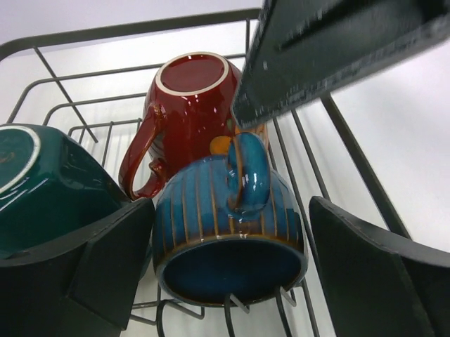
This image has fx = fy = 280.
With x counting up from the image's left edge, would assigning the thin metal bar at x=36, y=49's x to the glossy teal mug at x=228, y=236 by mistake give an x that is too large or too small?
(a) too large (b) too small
b
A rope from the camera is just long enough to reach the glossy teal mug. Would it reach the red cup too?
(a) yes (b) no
b
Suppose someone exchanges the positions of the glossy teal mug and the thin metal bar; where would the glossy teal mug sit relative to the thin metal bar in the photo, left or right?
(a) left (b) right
a
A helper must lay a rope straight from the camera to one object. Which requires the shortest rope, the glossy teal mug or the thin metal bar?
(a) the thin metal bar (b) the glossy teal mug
b
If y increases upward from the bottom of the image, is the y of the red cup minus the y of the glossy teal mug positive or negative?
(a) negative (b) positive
b
